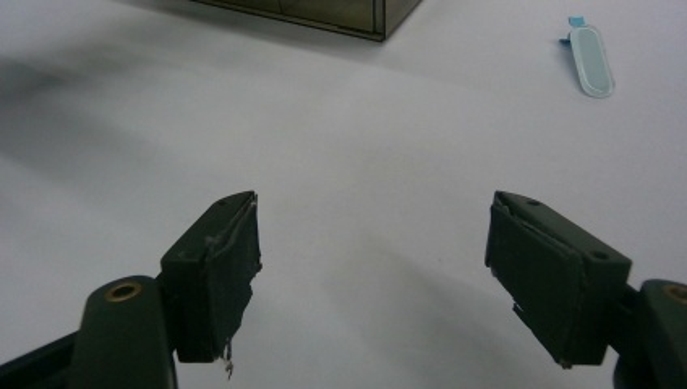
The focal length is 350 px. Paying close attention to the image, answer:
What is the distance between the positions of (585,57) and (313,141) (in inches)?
5.83

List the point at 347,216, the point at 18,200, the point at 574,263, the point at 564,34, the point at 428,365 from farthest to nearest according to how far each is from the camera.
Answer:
the point at 564,34, the point at 18,200, the point at 347,216, the point at 428,365, the point at 574,263

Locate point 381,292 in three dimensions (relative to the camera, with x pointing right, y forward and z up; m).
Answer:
(0.014, 0.129, -0.036)

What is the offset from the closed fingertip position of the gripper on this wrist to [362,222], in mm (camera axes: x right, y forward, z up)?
(-1, 34, -3)

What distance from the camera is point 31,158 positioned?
0.620ft

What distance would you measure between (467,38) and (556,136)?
0.089 meters

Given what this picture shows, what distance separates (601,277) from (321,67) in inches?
7.20

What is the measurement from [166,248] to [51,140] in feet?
0.378

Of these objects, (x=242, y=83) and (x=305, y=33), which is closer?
(x=242, y=83)

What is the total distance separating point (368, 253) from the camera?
0.138 metres

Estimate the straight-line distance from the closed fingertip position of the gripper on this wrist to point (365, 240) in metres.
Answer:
0.031

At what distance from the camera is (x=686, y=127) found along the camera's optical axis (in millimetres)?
158

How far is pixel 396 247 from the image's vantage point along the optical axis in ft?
0.454

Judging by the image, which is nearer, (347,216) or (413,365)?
(413,365)

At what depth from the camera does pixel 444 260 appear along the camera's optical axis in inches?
5.25

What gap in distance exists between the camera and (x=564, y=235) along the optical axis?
72 millimetres

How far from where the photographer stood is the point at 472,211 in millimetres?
144

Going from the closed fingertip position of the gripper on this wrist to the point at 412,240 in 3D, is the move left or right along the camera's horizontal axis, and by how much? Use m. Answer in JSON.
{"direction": "right", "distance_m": 0.019}

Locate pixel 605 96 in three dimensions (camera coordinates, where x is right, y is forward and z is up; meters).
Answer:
(0.130, 0.172, 0.049)

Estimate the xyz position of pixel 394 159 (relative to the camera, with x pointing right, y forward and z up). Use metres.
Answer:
(0.024, 0.164, 0.017)

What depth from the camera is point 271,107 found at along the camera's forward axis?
0.194 meters

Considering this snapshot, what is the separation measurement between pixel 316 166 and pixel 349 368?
0.088 m

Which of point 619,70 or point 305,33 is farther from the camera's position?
point 305,33

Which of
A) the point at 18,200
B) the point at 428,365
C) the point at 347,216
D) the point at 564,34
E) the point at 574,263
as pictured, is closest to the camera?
the point at 574,263

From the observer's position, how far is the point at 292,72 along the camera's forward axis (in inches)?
8.31

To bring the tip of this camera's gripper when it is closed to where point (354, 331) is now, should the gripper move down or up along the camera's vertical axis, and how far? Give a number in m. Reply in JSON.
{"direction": "down", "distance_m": 0.039}

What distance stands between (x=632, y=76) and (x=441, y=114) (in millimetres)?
101
